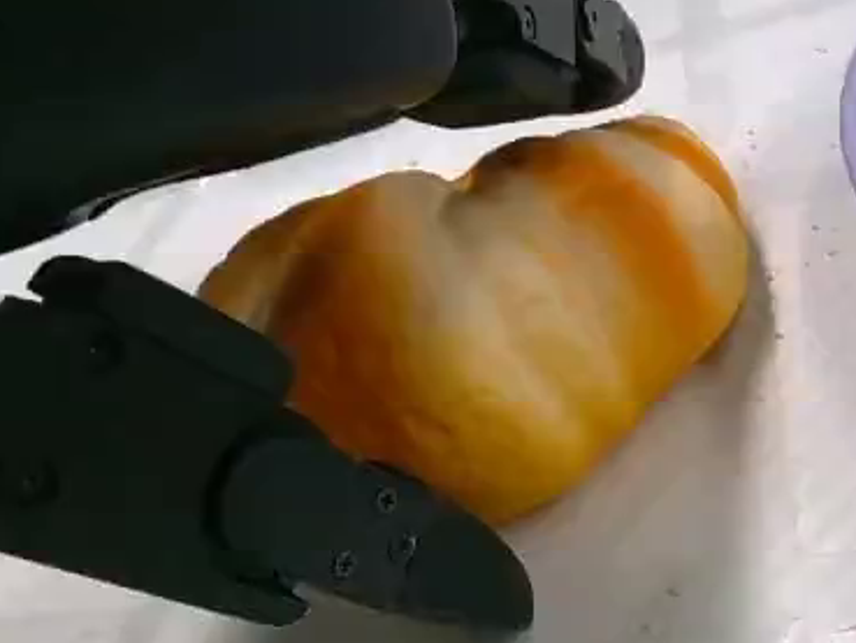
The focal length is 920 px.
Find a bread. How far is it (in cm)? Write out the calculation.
Pixel: (495, 309)
Edges: (399, 173), (643, 417)
Span in the image = sqrt((643 - 399)^2 + (417 - 173)^2) = 345 px
Actual span: about 5.4 cm
Distance from the camera = focal length * actual span / span in the image = 920 * 5.4 / 345 = 14.4 cm
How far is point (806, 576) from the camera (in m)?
0.123
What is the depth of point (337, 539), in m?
0.101
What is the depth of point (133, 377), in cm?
8.7
